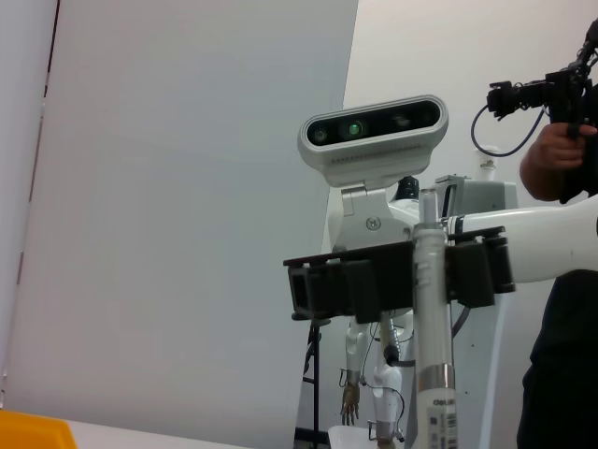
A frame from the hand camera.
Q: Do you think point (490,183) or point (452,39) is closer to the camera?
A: point (490,183)
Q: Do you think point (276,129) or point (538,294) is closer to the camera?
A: point (276,129)
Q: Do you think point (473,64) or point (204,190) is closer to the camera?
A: point (204,190)
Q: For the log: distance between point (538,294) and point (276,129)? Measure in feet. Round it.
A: 8
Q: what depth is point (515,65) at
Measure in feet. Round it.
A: 9
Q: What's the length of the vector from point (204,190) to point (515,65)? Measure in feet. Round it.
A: 7
